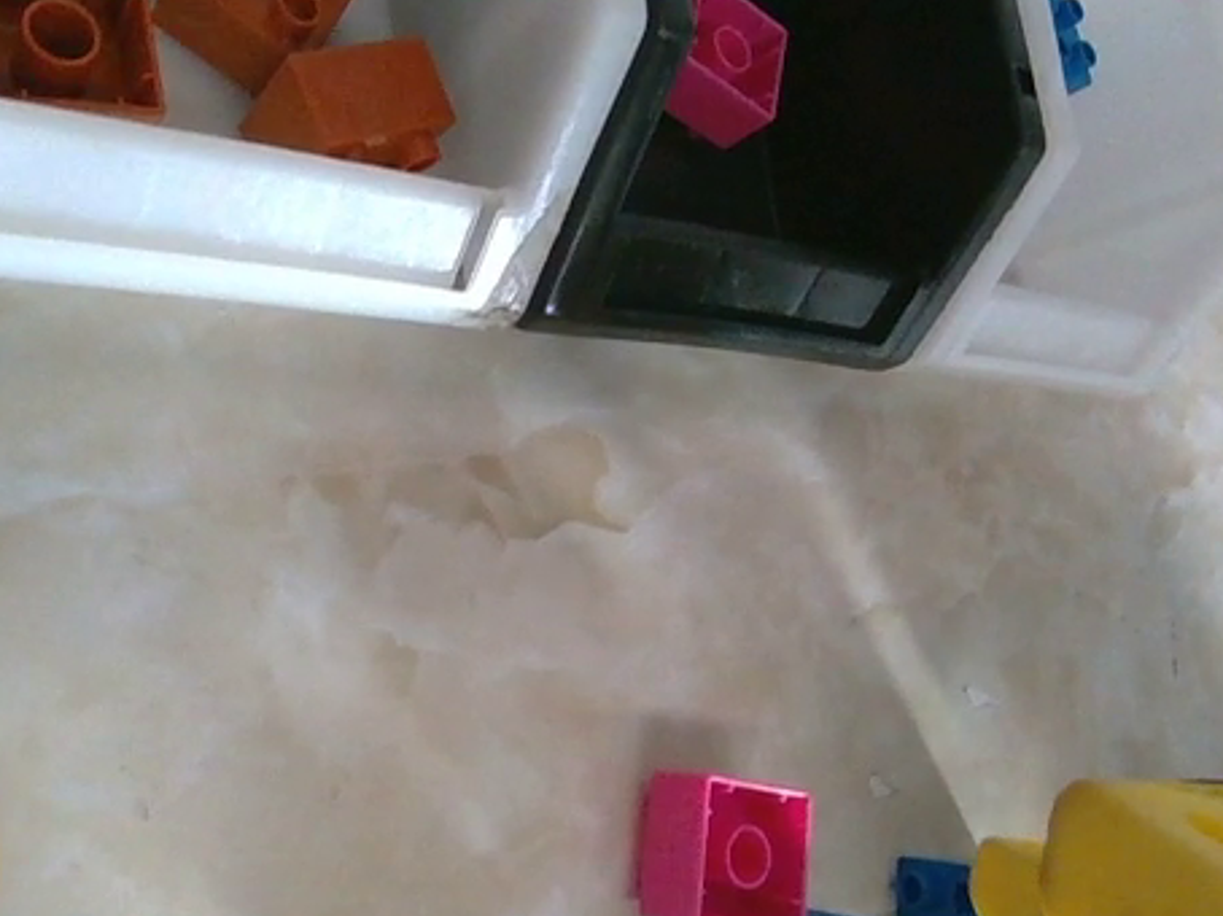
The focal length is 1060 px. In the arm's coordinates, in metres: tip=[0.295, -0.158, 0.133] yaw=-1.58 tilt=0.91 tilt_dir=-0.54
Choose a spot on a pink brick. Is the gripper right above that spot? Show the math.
Pink brick: pixel (723, 852)
Going straight down, the gripper lands at: (148, 793)
Error right in the image ~ 0.116 m
Error up in the image ~ -0.013 m
Image right, in the arm's axes = (cos(yaw), sin(yaw)) = (cos(-1.58), sin(-1.58)) = (-0.009, -1.000)
Image up, in the arm's axes = (-sin(yaw), cos(yaw)) = (1.000, -0.009)
Move = error right * image right + error up * image up = 0.116 * (-0.009, -1.000) + (-0.013) * (1.000, -0.009) = (-0.014, -0.116) m
Target = tip + move = (0.295, -0.158) + (-0.014, -0.116) = (0.281, -0.274) m
Length of the move = sqrt((-0.014)**2 + (-0.116)**2) = 0.117 m
Lined up (within 0.02 m)? 0.117 >= 0.02, so no
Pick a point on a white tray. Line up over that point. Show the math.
White tray: pixel (1173, 138)
Going straight down, the gripper lands at: (148, 793)
Error right in the image ~ 0.277 m
Error up in the image ~ 0.195 m
Image right, in the arm's axes = (cos(yaw), sin(yaw)) = (cos(-1.58), sin(-1.58)) = (-0.009, -1.000)
Image up, in the arm's axes = (-sin(yaw), cos(yaw)) = (1.000, -0.009)
Move = error right * image right + error up * image up = 0.277 * (-0.009, -1.000) + 0.195 * (1.000, -0.009) = (0.193, -0.279) m
Target = tip + move = (0.295, -0.158) + (0.193, -0.279) = (0.488, -0.437) m
Length of the move = sqrt(0.193**2 + (-0.279)**2) = 0.339 m
Lined up already (within 0.02 m)? 0.339 >= 0.02, so no
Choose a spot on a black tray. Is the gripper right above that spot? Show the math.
Black tray: pixel (849, 84)
Going straight down, the gripper lands at: (148, 793)
Error right in the image ~ 0.158 m
Error up in the image ~ 0.183 m
Image right, in the arm's axes = (cos(yaw), sin(yaw)) = (cos(-1.58), sin(-1.58)) = (-0.009, -1.000)
Image up, in the arm's axes = (-sin(yaw), cos(yaw)) = (1.000, -0.009)
Move = error right * image right + error up * image up = 0.158 * (-0.009, -1.000) + 0.183 * (1.000, -0.009) = (0.182, -0.160) m
Target = tip + move = (0.295, -0.158) + (0.182, -0.160) = (0.477, -0.318) m
Length of the move = sqrt(0.182**2 + (-0.160)**2) = 0.242 m
Lined up (within 0.02 m)? 0.242 >= 0.02, so no
